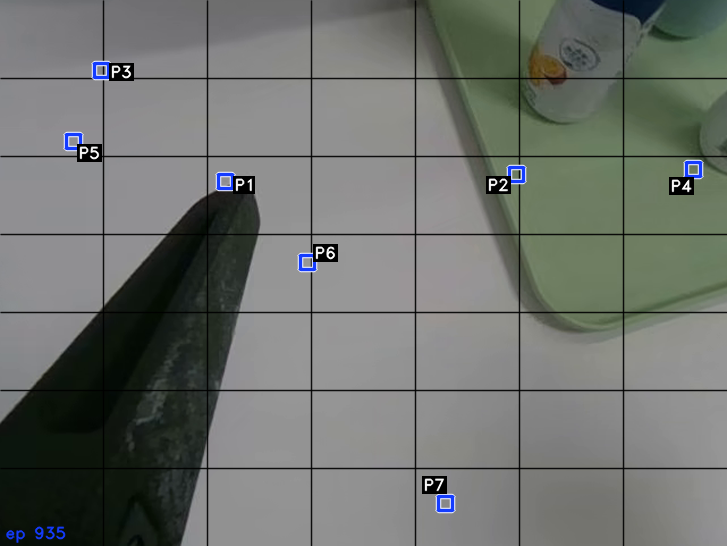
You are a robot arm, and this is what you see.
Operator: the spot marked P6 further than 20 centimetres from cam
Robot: yes
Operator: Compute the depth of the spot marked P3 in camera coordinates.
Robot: 41.4 centimetres
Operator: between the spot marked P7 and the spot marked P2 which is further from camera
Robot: the spot marked P2
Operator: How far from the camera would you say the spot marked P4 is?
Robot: 41.1 centimetres
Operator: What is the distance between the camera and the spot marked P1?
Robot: 39.5 centimetres
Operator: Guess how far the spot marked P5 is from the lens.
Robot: 39.9 centimetres
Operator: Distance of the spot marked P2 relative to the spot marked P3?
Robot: 23.3 centimetres
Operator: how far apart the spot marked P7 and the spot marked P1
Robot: 19.7 centimetres
